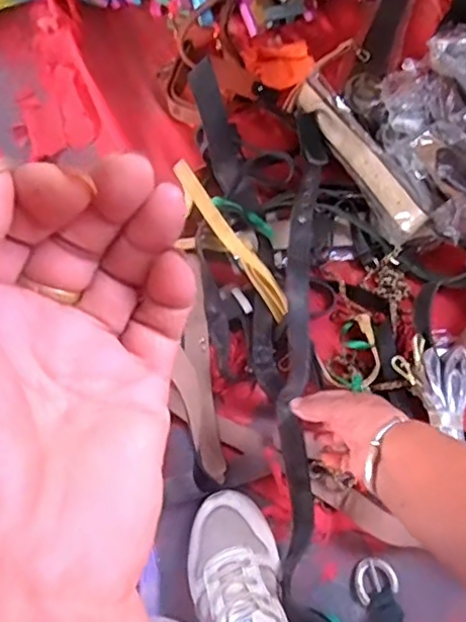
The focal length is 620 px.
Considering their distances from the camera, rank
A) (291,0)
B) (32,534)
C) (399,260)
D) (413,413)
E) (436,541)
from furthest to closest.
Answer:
(291,0) > (399,260) > (413,413) > (436,541) > (32,534)

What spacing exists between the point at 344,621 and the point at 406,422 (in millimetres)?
294

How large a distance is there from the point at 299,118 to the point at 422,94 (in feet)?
0.60

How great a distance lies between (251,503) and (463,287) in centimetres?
36.7

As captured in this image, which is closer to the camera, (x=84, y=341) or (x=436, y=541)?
(x=84, y=341)

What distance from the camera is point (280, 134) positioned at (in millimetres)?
853

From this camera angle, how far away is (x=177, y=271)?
0.18 metres

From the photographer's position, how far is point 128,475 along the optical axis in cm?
15.8

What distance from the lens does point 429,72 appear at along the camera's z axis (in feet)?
2.21

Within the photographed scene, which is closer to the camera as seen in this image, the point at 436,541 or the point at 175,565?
the point at 436,541

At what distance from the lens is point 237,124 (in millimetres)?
849

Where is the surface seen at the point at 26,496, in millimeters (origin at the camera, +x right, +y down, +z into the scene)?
(-44, 40, 136)

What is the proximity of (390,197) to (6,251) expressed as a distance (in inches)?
24.49

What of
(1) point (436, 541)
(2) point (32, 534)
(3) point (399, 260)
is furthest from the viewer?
(3) point (399, 260)

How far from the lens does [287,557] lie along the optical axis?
641mm

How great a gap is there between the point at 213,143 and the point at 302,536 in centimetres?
46.7

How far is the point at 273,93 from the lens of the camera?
850 mm

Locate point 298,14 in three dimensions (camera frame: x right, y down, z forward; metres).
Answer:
(0.097, -0.433, 0.899)

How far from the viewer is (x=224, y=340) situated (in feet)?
2.34

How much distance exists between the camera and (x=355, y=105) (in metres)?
0.83

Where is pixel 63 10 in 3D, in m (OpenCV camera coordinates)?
(-0.236, -0.420, 0.890)

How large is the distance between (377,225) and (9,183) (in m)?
0.64

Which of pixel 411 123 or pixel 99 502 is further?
pixel 411 123
